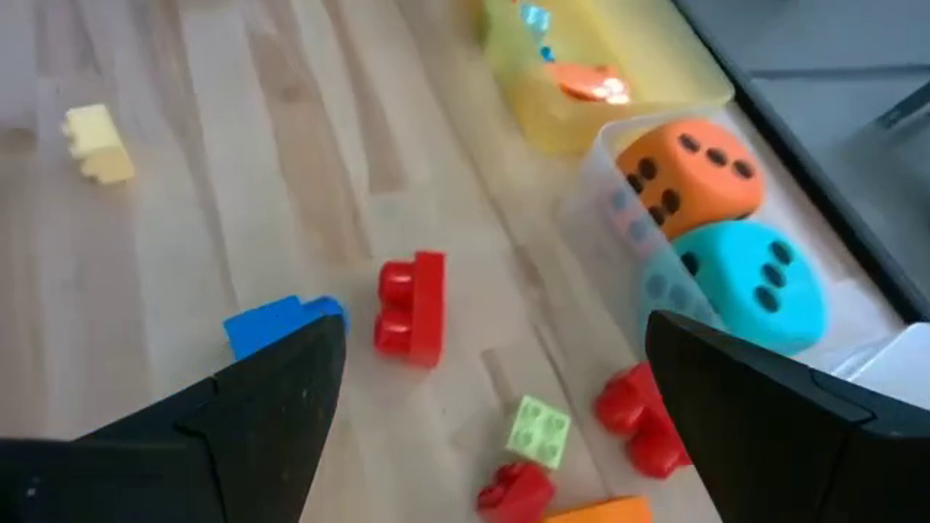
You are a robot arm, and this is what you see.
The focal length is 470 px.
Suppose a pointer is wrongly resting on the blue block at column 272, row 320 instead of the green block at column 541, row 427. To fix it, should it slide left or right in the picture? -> Right
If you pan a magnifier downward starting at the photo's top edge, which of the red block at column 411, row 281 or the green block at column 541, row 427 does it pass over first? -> The red block
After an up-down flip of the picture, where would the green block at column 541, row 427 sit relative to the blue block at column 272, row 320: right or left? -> Right
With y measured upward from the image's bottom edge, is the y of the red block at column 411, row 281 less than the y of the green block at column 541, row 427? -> No
